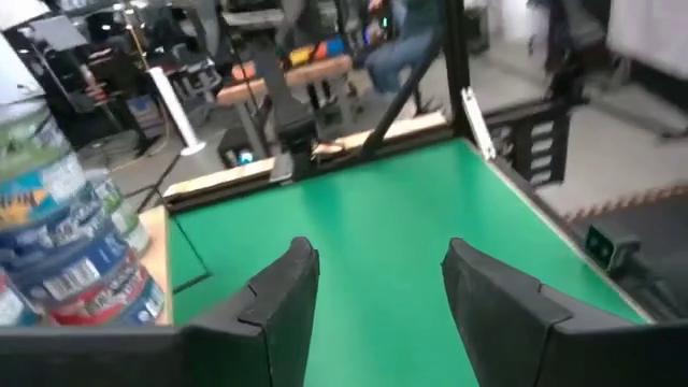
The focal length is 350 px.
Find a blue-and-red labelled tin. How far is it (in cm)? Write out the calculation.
Pixel: (37, 192)
Edge pixels: (29, 171), (48, 214)
Apparent size = √((48 − 29)² + (214 − 171)²) = 47 px
True size ≈ 3.0 cm
Distance = focal length × true size ÷ apparent size = 350 × 3.0 ÷ 47 = 22.3 cm
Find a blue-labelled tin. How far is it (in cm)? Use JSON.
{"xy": [51, 281], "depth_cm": 23.8}
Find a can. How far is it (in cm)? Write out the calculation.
Pixel: (34, 144)
Edge pixels: (12, 104), (37, 168)
Apparent size = √((37 − 12)² + (168 − 104)²) = 69 px
True size ≈ 4.1 cm
Distance = focal length × true size ÷ apparent size = 350 × 4.1 ÷ 69 = 20.8 cm
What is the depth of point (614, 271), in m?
0.385
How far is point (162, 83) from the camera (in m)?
3.730
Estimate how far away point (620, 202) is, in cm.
164.5
